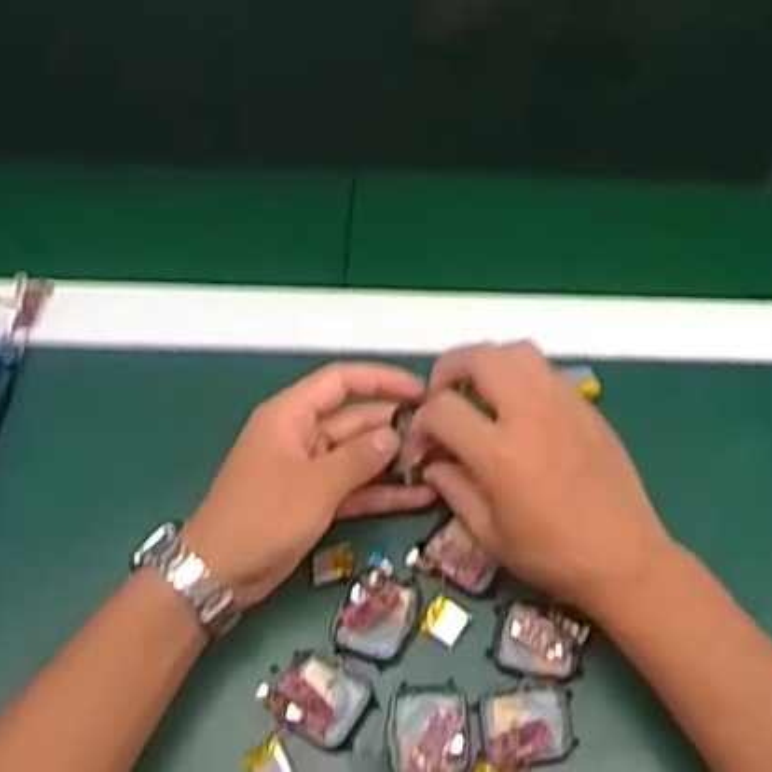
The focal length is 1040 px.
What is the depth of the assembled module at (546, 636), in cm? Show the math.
Edges: (496, 631), (583, 651)
Physical span ≈ 4.5 cm
Apparent span = √((583 - 496)² + (651 - 631)²) = 89 px
Depth = focal length · physical span / apparent span = 1040 · 4.5 / 89 = 52.6 cm
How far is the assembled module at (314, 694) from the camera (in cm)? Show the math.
Edges: (272, 667), (356, 728)
Physical span ≈ 5.0 cm
Apparent span = √((356 - 272)² + (728 - 667)²) = 104 px
Depth = focal length · physical span / apparent span = 1040 · 5.0 / 104 = 50.0 cm
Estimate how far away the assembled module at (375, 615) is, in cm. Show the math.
Edges: (382, 564), (343, 652)
Physical span ≈ 4.9 cm
Apparent span = √((382 - 343)² + (652 - 564)²) = 96 px
Depth = focal length · physical span / apparent span = 1040 · 4.9 / 96 = 53.1 cm
